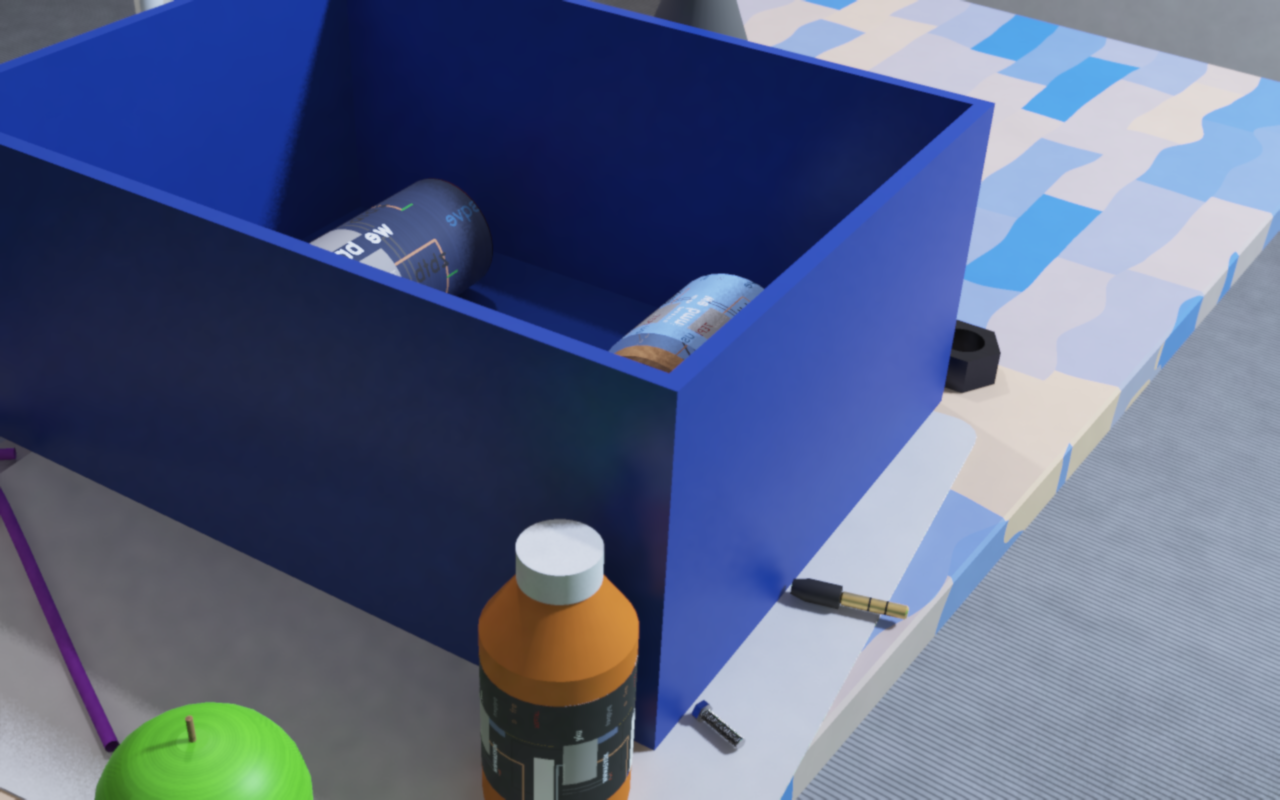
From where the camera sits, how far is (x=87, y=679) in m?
0.62

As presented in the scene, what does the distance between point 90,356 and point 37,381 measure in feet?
0.17

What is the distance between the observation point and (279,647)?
644 mm

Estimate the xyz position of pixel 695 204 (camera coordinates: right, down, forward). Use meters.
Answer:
(0.030, -0.107, 0.836)

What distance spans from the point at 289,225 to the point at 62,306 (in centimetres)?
25.5

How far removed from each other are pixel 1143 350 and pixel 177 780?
59.7 cm

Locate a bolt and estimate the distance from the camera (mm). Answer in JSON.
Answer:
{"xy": [716, 723], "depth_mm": 610}

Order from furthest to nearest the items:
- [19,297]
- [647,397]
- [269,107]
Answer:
[269,107] > [19,297] > [647,397]

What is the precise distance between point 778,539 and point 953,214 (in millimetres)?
186

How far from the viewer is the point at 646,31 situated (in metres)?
0.80

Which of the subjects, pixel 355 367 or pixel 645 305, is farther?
pixel 645 305

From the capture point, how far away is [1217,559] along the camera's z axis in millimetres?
2127

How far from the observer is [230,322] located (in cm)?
62.0

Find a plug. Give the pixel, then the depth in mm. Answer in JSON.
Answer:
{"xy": [844, 598], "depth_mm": 673}

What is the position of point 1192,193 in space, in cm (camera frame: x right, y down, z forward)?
(37.8, -14.1, 105.0)

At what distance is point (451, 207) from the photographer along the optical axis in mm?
845

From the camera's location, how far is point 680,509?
1.791 ft

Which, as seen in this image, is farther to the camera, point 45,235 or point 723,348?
point 45,235

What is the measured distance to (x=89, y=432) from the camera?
2.346 ft
